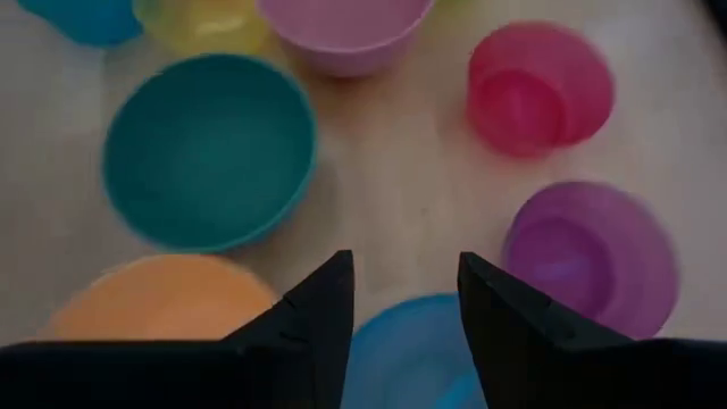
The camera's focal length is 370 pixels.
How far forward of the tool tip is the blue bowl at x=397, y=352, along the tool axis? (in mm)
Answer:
around 119 mm
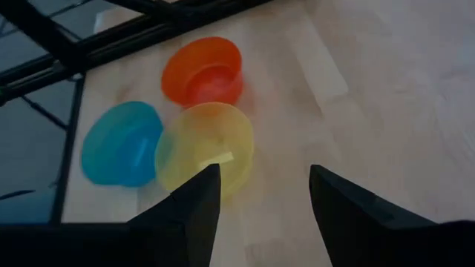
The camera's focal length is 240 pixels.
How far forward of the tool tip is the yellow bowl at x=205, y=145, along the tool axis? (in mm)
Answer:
around 204 mm
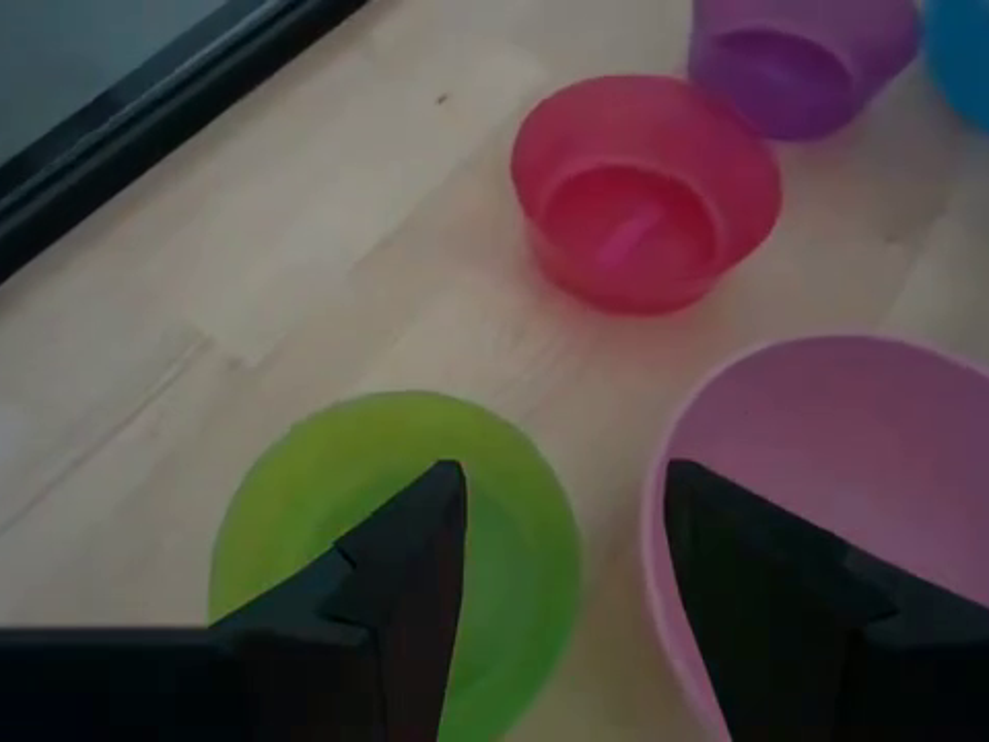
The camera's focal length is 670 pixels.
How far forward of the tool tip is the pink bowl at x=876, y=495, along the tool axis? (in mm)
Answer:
around 135 mm
